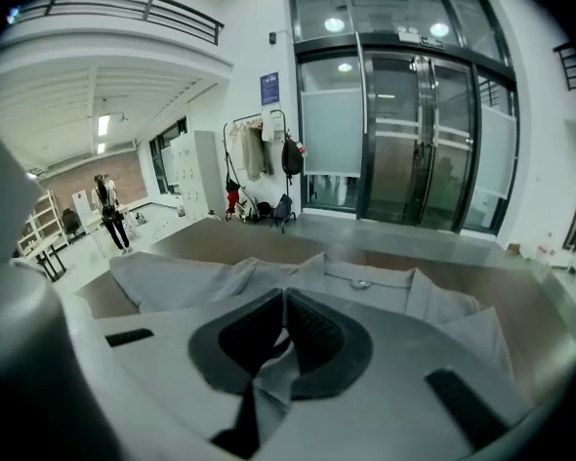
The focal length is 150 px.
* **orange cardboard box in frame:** no
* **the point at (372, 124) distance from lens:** 146 centimetres
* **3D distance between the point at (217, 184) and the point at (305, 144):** 174 centimetres
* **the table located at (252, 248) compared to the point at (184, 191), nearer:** the table located at (252, 248)
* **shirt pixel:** (390, 291)
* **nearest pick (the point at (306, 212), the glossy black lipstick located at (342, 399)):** no glossy black lipstick in view
